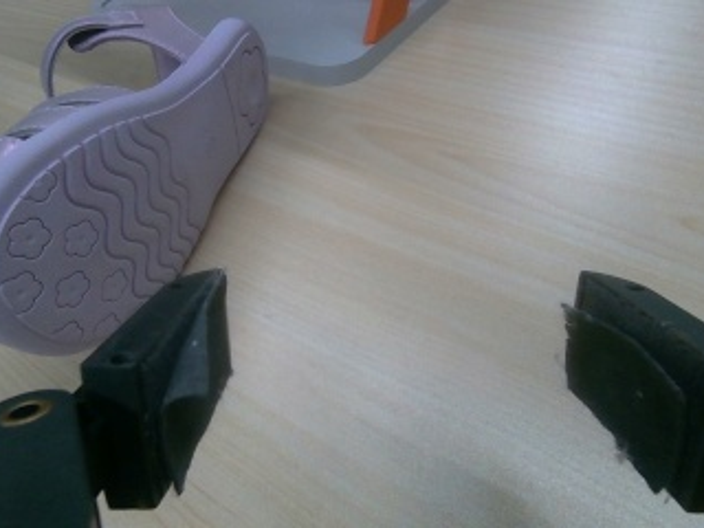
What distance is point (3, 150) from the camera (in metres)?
0.123

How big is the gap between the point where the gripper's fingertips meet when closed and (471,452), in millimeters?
59

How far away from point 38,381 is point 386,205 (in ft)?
0.473

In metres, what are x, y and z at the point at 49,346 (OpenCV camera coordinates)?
(-0.088, 0.024, 0.138)

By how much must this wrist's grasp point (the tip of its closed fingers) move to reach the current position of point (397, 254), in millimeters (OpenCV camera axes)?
(8, -10, 73)

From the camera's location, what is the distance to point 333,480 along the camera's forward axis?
0.135 m

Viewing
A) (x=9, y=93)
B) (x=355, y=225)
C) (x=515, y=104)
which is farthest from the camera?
(x=9, y=93)

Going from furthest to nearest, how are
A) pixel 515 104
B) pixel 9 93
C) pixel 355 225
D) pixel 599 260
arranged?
1. pixel 9 93
2. pixel 515 104
3. pixel 355 225
4. pixel 599 260

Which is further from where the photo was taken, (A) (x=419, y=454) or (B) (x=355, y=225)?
(B) (x=355, y=225)

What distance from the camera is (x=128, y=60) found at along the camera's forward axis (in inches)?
12.36

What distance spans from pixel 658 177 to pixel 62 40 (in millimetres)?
244

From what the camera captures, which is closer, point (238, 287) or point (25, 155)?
point (25, 155)

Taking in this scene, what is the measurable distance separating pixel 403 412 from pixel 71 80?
0.984ft

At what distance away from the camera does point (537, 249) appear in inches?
7.08

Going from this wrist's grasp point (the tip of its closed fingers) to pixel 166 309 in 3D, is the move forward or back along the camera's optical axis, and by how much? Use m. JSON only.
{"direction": "back", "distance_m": 0.032}

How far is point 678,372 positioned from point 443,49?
25.4cm

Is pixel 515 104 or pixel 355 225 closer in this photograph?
pixel 355 225

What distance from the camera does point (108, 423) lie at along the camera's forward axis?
65 millimetres

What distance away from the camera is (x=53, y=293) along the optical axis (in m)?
0.132

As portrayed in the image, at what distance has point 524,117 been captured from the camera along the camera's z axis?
0.231 meters

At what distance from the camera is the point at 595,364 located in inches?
3.49

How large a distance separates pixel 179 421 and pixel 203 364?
0.011 meters

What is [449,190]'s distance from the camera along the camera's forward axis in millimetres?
204

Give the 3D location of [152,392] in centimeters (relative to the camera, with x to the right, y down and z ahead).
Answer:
(-2.8, 1.8, 6.6)

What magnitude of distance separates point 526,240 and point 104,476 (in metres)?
0.159

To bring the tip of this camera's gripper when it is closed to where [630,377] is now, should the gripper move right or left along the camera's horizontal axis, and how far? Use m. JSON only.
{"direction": "right", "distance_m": 0.037}

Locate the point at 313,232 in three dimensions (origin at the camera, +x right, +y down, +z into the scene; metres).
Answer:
(-0.016, -0.013, 0.197)
